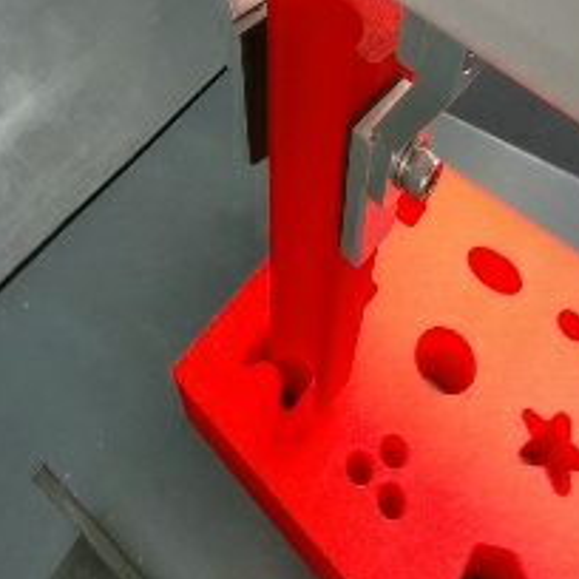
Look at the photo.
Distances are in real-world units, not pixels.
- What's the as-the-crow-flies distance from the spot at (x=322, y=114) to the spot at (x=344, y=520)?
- 6.4 inches
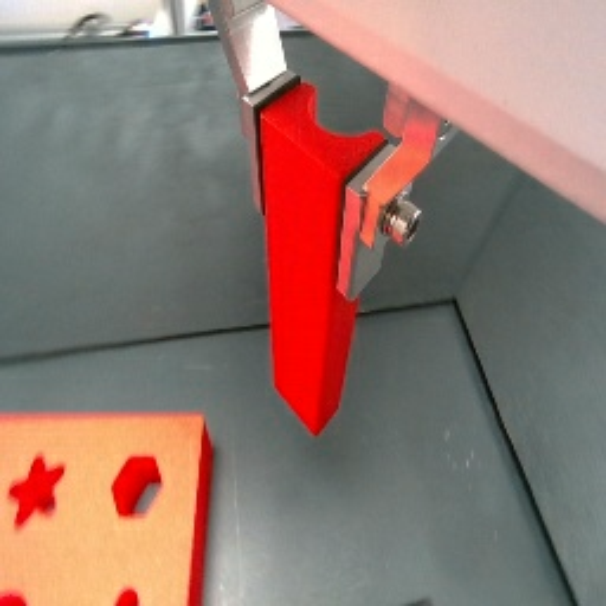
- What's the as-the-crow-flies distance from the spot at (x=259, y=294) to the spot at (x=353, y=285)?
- 9.8 inches
